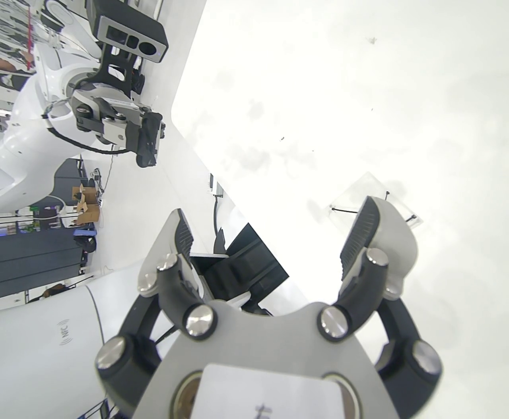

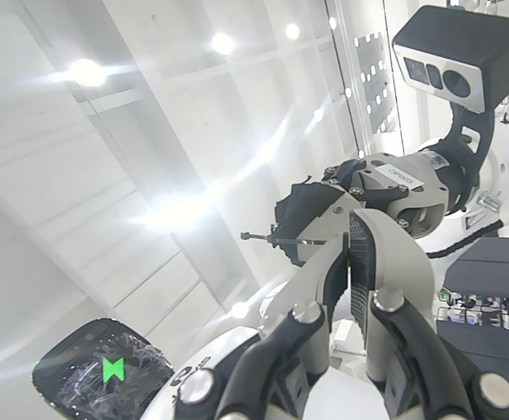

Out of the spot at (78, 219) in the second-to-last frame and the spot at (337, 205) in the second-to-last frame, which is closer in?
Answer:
The spot at (337, 205) in the second-to-last frame.
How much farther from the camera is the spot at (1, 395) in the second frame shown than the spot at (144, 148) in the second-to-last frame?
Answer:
365.3 centimeters.
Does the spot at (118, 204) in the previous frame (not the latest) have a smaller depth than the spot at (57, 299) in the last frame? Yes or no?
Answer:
Yes.
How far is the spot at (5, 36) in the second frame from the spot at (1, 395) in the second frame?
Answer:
Approx. 370.7 centimeters.
